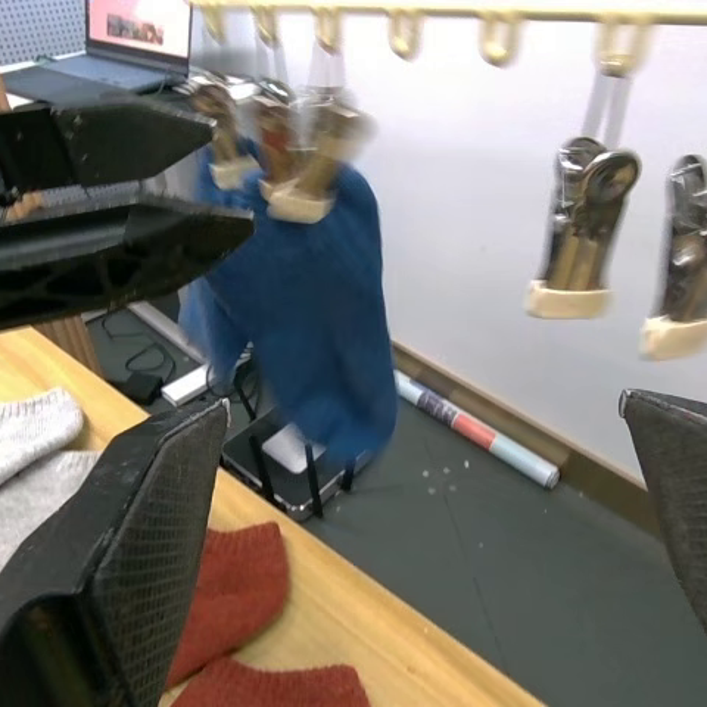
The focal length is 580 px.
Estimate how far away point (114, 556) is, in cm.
6.3
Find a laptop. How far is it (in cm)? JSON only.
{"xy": [146, 37], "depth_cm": 112.2}
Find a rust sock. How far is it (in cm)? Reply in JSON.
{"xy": [227, 684], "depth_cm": 24.0}
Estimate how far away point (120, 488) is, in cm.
6.9
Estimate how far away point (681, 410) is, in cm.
8.8
